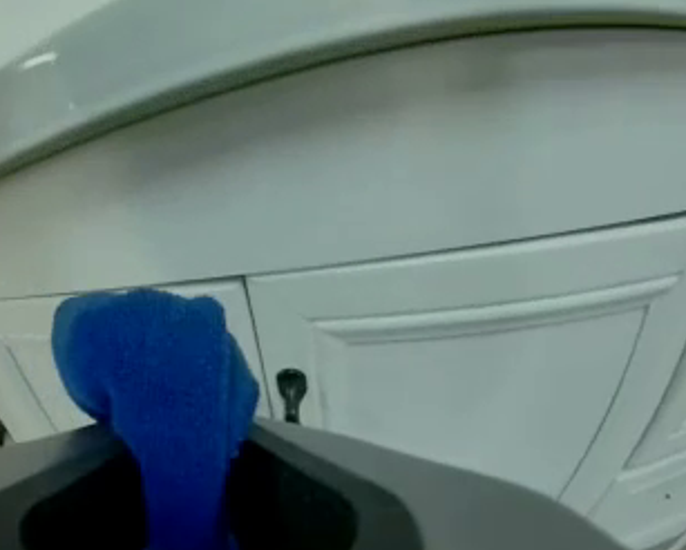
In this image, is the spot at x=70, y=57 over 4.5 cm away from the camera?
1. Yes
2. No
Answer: 1. Yes
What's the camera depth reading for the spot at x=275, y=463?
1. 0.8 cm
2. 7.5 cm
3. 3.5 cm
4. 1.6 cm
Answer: 2. 7.5 cm
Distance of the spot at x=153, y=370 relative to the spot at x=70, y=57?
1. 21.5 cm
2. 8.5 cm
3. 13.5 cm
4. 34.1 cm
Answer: 3. 13.5 cm
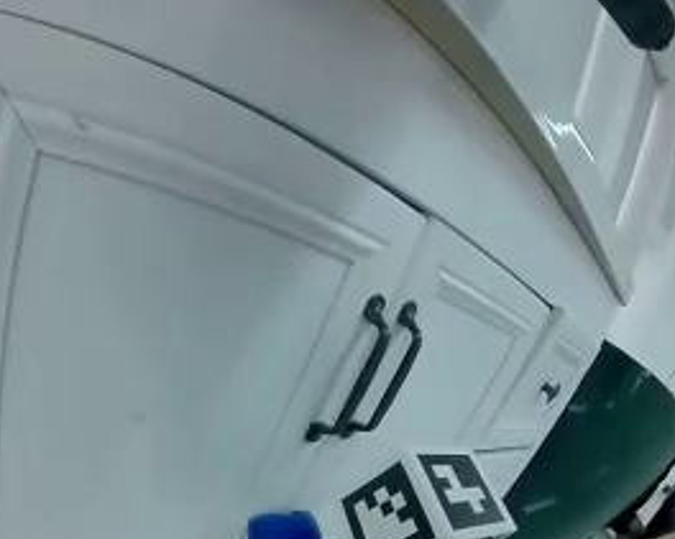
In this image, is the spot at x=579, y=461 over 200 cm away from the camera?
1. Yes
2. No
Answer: 2. No
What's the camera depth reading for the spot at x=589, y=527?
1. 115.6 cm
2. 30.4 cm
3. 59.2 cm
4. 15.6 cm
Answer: 1. 115.6 cm
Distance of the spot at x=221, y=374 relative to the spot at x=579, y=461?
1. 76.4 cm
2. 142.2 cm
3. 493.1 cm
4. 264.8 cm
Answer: 2. 142.2 cm
